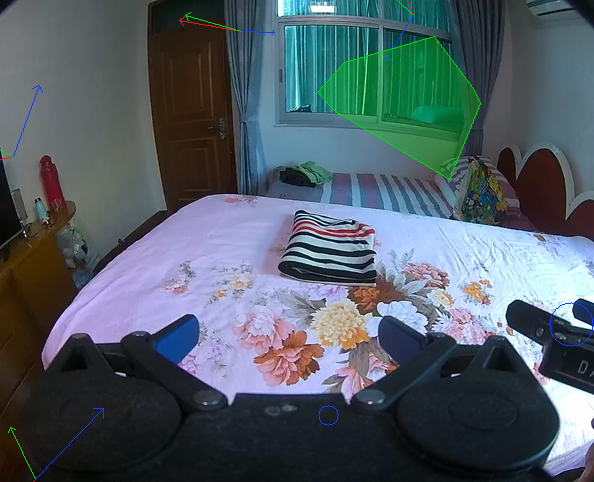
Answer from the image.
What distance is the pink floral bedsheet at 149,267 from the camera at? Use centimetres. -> 62
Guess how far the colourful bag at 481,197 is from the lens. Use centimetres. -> 143
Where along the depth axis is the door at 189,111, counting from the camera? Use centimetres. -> 213
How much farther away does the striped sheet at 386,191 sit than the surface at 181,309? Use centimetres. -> 133
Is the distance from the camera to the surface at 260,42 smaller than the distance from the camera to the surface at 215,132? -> yep
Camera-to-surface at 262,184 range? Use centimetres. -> 226
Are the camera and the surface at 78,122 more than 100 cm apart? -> yep
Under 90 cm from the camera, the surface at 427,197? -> nope
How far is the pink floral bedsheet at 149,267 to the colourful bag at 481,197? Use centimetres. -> 181
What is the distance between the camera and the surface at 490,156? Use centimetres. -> 184
